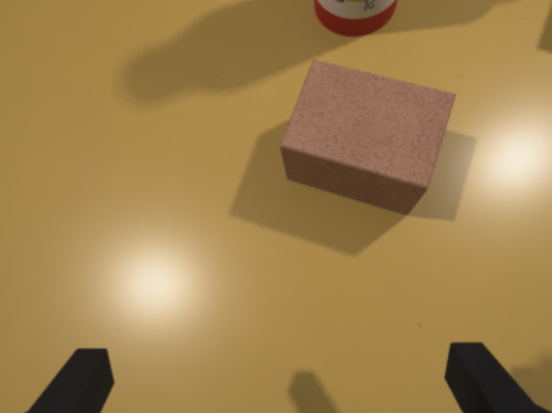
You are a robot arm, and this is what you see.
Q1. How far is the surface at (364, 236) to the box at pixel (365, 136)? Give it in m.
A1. approx. 0.057 m

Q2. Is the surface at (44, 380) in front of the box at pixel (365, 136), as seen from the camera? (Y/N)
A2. N

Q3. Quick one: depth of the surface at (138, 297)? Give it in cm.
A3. approx. 22.2 cm

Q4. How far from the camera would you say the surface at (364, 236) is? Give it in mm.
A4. approx. 219 mm

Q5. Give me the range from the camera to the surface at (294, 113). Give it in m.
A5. approx. 0.193 m

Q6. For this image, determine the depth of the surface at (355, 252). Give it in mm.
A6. approx. 217 mm

